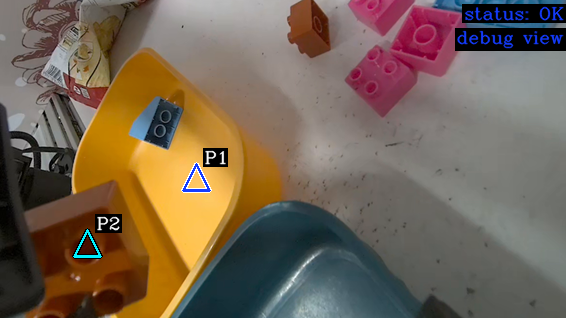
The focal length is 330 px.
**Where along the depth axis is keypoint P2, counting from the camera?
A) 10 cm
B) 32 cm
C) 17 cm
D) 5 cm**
A

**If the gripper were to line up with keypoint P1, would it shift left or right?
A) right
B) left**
B

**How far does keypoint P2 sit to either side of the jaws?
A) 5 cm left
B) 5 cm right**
A

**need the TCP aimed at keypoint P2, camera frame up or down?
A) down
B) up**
B

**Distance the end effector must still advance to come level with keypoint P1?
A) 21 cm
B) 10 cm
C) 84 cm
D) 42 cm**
A

